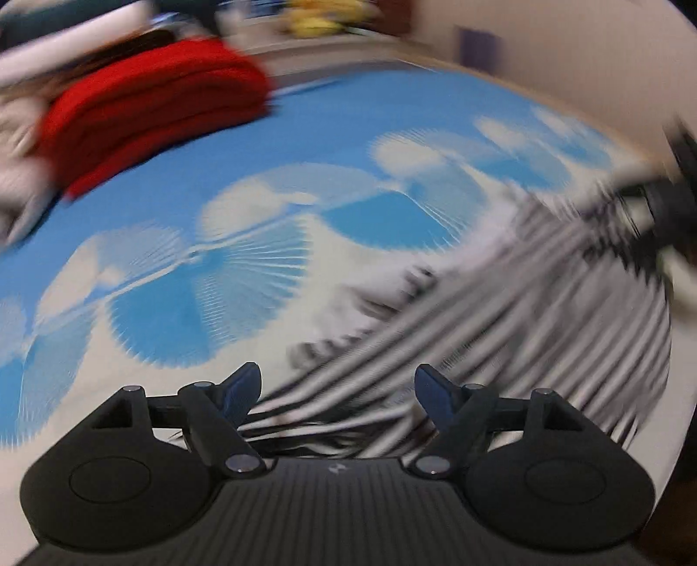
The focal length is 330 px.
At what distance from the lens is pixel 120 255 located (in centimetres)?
42.4

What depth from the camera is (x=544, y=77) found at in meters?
1.010

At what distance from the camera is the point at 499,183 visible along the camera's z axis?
51.3cm

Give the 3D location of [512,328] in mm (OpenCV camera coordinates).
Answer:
(183, 41, 313)

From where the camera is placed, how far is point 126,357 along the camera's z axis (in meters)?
0.306

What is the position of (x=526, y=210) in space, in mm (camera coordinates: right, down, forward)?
(298, -130, 453)

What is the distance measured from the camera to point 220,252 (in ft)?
1.353

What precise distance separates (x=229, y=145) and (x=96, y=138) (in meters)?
0.326

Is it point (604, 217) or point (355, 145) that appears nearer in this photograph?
point (604, 217)

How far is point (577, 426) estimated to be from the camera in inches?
2.58

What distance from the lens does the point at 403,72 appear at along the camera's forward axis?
1.081 metres

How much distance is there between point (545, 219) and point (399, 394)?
0.378m

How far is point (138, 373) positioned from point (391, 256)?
0.327 metres

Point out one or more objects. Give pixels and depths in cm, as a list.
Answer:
- striped garment [500, 314]: 32.5 cm

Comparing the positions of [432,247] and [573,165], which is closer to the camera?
[432,247]

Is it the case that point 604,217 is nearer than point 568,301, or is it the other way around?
point 568,301

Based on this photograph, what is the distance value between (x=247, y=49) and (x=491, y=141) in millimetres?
1008

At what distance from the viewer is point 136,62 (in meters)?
0.498
